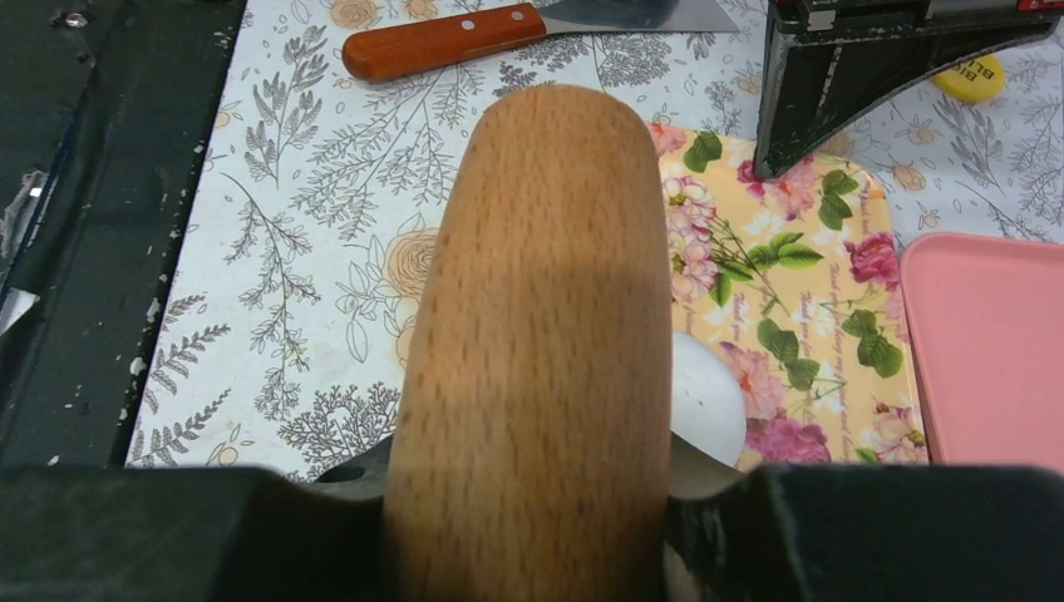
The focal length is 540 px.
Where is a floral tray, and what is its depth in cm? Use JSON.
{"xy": [781, 245], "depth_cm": 28.0}
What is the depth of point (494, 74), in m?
0.311
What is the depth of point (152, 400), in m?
0.221
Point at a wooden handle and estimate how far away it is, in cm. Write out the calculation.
Location: (389, 53)
Edge pixels: (344, 61), (543, 24)
Apparent size = √((543 − 344)² + (61 − 24)²) = 202 px
Actual size ≈ 11.5 cm
Distance from the camera = focal length × actual size / apparent size = 540 × 11.5 / 202 = 30.7 cm
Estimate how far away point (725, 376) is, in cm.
21.0
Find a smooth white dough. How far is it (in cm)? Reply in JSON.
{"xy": [707, 394], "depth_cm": 20.4}
